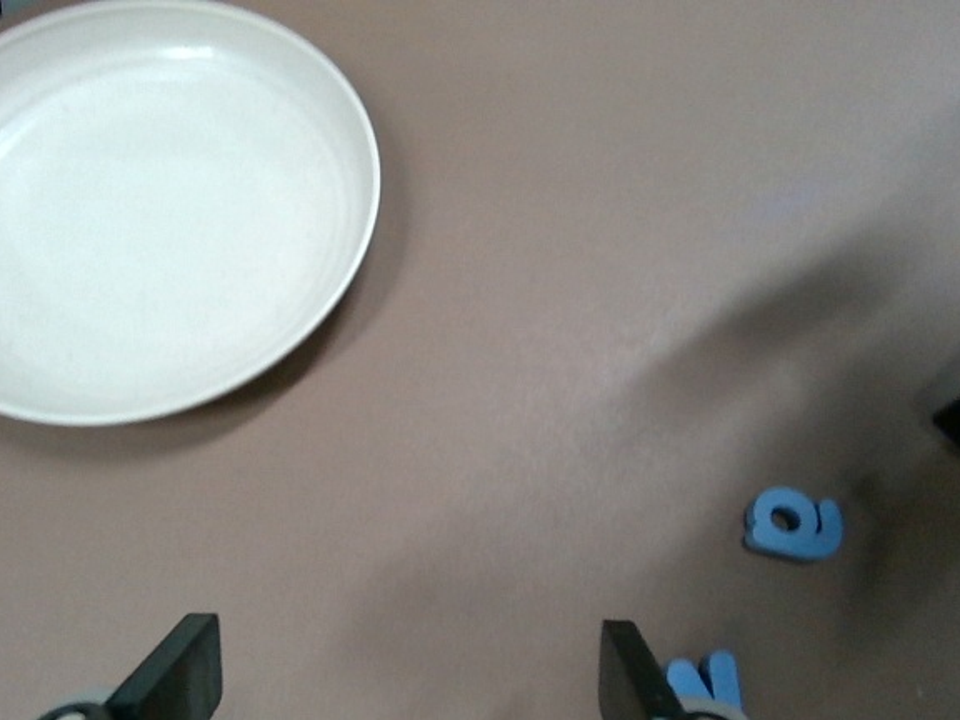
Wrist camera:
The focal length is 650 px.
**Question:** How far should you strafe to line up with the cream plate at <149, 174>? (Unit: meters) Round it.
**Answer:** Left: 0.12 m

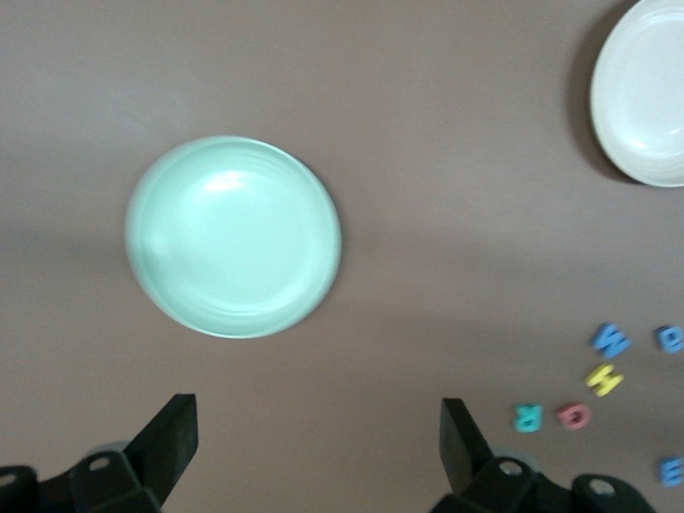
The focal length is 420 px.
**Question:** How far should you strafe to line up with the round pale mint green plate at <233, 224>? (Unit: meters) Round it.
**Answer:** Left: 0.10 m

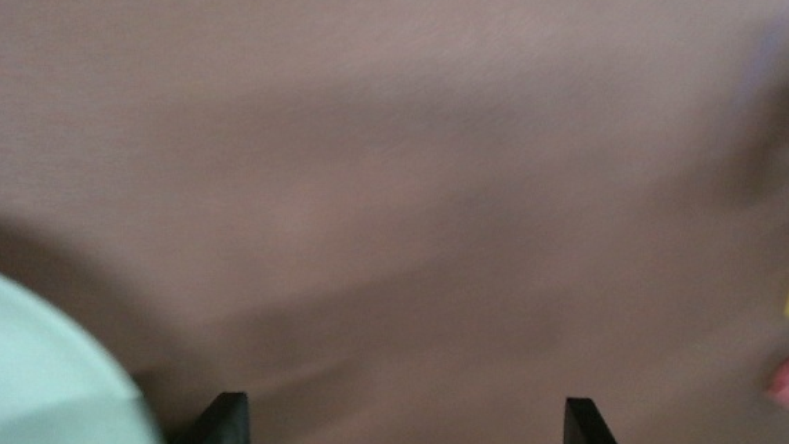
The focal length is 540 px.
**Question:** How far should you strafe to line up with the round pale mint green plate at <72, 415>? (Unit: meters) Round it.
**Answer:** Left: 0.11 m

